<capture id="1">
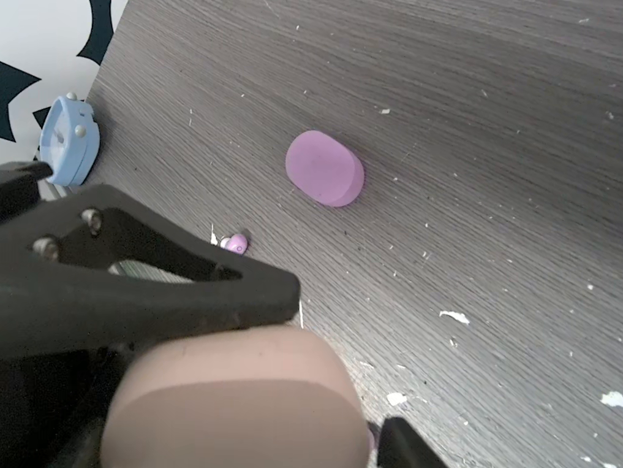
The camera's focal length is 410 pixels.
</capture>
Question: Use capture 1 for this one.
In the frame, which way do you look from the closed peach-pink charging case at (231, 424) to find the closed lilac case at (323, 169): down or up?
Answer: up

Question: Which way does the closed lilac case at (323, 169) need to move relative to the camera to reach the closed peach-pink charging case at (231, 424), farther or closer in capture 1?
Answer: closer

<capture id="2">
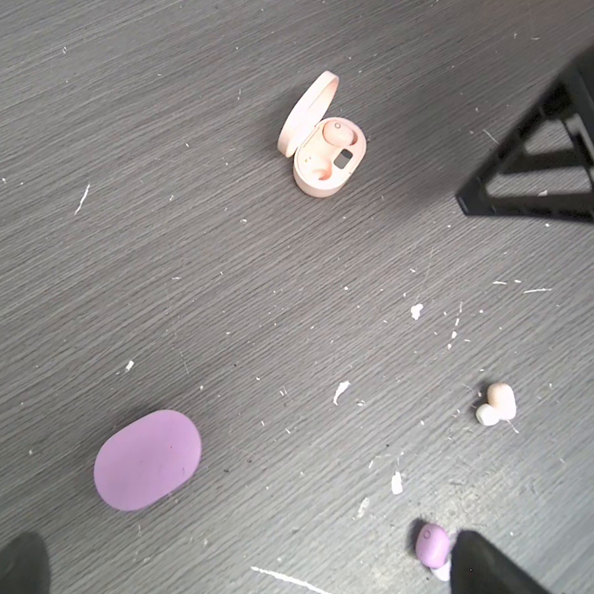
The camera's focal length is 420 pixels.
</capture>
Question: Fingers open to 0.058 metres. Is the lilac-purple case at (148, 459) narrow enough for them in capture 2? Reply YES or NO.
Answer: YES

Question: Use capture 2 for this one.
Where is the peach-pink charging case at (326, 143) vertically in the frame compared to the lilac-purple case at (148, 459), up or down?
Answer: up

